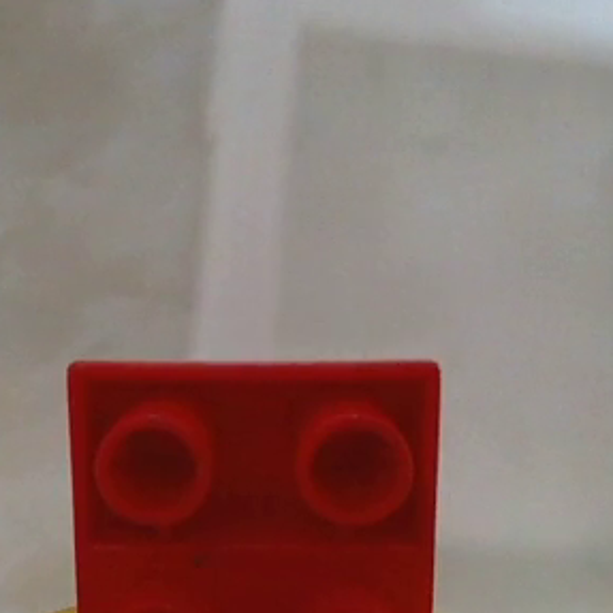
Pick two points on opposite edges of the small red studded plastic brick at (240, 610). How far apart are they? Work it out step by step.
Actual size ≈ 3.1 cm
Edges: (77, 610), (430, 610)
Apparent size = 430 - 77 = 353 px
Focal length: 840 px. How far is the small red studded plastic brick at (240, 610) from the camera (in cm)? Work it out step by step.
Distance from the camera = focal length * actual size / apparent size = 840 * 3.1 / 353 = 7.4 cm
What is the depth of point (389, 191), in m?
0.20
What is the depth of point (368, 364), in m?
0.07
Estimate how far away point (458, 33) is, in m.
0.19
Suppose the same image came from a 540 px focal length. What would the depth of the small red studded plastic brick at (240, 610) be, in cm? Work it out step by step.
Distance from the camera = focal length * actual size / apparent size = 540 * 3.1 / 353 = 4.7 cm
